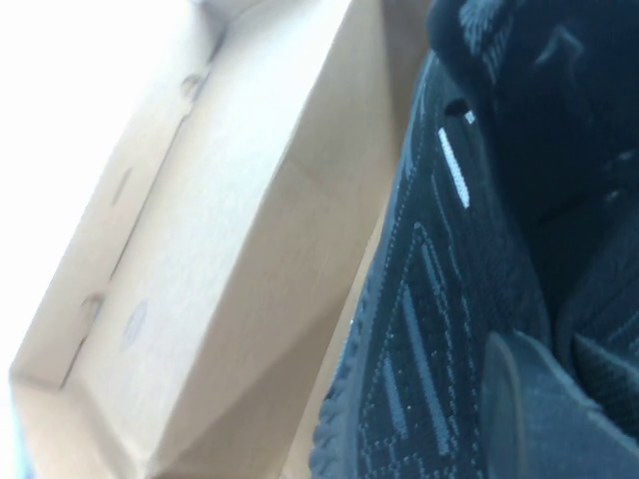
The distance from the camera to the spot at <22, 271> minus the distance to the spot at <192, 326> comes out to 12.8cm.
By my estimate, the spot at <200, 92> is 50.8cm from the camera.
Measured point to point, the spot at <363, 112> and the spot at <200, 92> are 18.8cm apart.
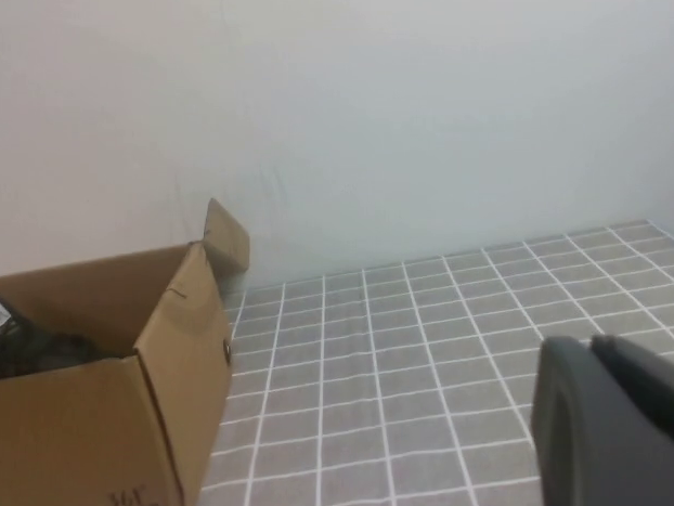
By my estimate, the spot at <148, 457> is 39.8cm from the camera.
Measured point to point, the spot at <494, 368> and the spot at <632, 157> are 38.3cm apart.
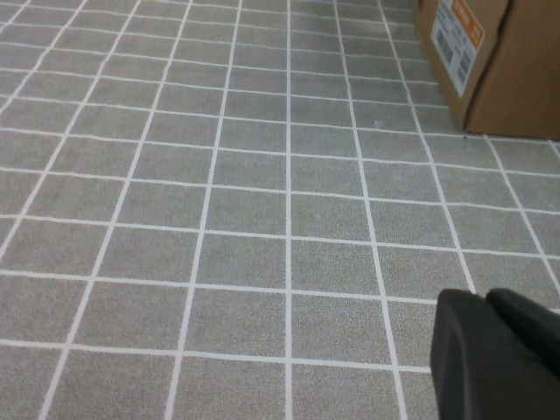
By my estimate, the spot at <258, 42> is 47.8cm from the camera.
Measured point to point, the spot at <408, 130> and the spot at <403, 371> are 20.4cm apart.
